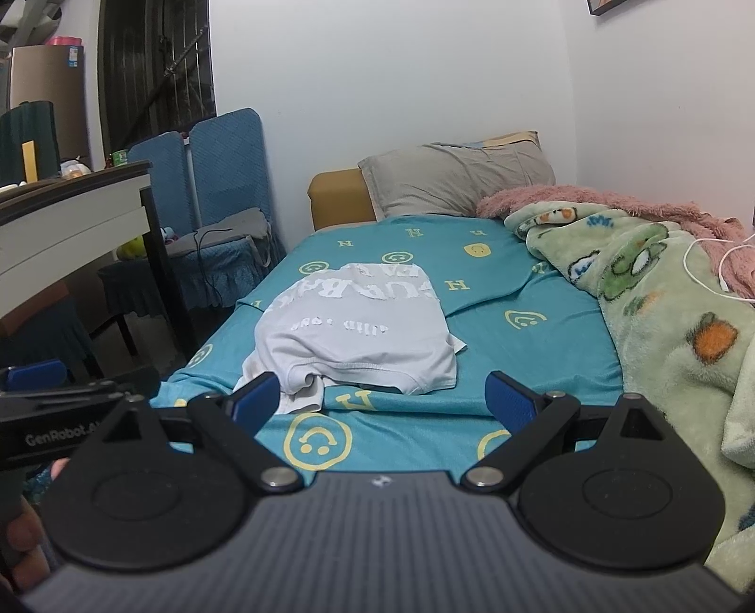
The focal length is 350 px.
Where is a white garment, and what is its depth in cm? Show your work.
Position in the image: (360, 324)
Edges: (254, 349), (444, 319)
Span in the image = √((444 − 254)² + (349 − 319)²) = 192 px
Actual span ≈ 26.2 cm
Depth = focal length × actual span ÷ span in the image = 350 × 26.2 ÷ 192 = 47.8 cm
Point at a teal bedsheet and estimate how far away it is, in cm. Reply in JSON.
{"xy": [523, 322], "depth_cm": 56.0}
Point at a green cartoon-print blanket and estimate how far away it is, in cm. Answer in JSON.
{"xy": [683, 339], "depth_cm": 26.4}
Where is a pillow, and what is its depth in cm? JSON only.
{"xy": [436, 177], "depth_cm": 114.1}
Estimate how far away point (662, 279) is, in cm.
36.1
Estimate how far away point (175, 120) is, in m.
1.405
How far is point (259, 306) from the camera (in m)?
0.666
